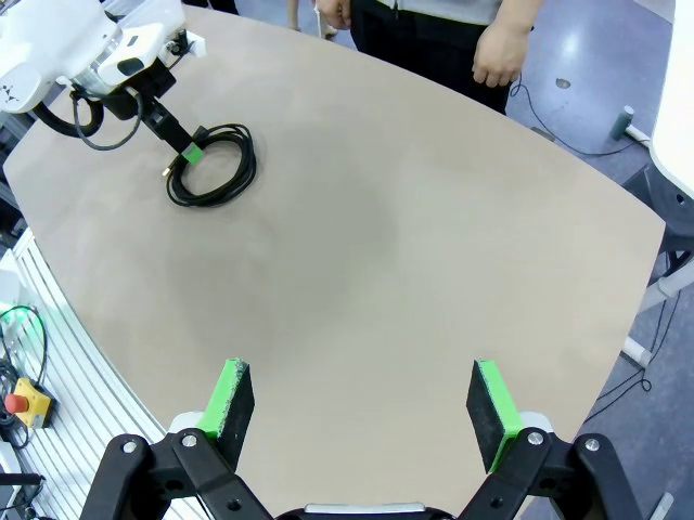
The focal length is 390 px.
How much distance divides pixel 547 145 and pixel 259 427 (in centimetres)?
50.6

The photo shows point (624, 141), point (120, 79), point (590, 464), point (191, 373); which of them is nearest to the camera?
point (590, 464)

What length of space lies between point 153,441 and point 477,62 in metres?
0.813

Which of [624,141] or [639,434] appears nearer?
[639,434]

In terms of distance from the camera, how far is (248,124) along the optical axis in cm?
55.4

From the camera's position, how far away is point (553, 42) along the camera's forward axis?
166.3 centimetres

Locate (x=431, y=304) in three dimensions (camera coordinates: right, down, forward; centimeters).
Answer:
(9.0, 4.0, 42.1)

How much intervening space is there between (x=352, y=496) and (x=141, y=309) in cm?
35.1

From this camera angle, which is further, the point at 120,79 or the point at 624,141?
the point at 624,141

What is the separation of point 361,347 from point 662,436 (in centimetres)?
134.7

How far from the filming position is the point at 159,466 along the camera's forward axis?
0.090 meters

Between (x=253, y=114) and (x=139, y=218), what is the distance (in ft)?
0.766

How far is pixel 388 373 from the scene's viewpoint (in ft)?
1.318

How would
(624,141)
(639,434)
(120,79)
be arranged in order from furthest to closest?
(624,141), (639,434), (120,79)

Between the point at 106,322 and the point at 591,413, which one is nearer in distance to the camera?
the point at 106,322

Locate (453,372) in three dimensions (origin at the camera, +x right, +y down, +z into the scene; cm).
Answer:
(11.0, 10.8, 39.3)

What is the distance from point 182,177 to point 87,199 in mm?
203

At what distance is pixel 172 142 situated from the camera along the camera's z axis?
468 mm

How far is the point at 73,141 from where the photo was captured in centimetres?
63.2

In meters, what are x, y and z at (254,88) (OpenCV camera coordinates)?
(-0.154, -0.294, 0.583)

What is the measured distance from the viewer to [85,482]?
0.535 m

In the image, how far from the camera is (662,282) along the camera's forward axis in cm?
76.1

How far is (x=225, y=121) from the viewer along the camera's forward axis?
565 millimetres
